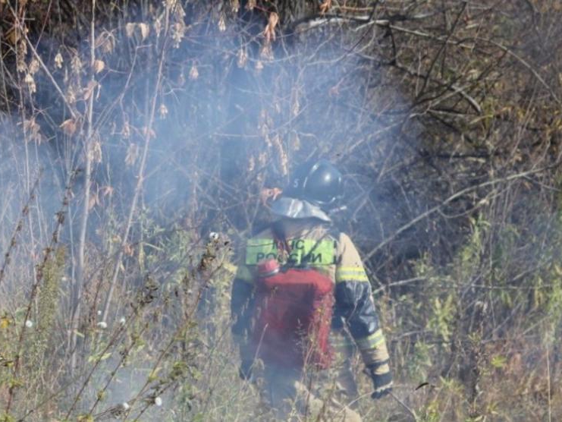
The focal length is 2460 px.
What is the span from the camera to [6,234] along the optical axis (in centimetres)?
1289

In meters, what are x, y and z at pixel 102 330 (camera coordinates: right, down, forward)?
(-0.76, 0.51, 10.53)

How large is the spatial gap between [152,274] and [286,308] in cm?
218

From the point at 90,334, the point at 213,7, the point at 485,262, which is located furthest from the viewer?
the point at 485,262

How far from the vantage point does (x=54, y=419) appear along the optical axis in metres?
9.40

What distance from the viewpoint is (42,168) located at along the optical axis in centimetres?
1141

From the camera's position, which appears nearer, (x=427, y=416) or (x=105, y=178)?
(x=427, y=416)

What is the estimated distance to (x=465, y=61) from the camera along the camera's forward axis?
61.5ft

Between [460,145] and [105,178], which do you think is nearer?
[105,178]

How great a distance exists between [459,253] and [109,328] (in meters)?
6.53

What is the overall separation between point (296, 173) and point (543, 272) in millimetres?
6414

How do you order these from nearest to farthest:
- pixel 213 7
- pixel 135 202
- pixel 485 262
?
pixel 135 202, pixel 213 7, pixel 485 262

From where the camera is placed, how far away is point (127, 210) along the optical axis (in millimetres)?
13683

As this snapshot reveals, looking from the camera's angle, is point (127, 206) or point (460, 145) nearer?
point (127, 206)

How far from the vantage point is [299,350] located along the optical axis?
450 inches

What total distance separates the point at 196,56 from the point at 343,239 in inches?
139

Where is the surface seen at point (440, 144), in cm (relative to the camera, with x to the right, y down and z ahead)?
(124, -52, 1918)

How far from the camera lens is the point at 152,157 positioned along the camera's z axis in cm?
1485

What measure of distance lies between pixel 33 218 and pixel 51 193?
1.41m

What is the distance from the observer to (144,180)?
14.1 metres

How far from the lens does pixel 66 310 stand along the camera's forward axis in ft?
38.2

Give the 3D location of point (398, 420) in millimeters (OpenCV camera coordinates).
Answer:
(653, 1161, 13685)

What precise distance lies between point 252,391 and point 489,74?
288 inches
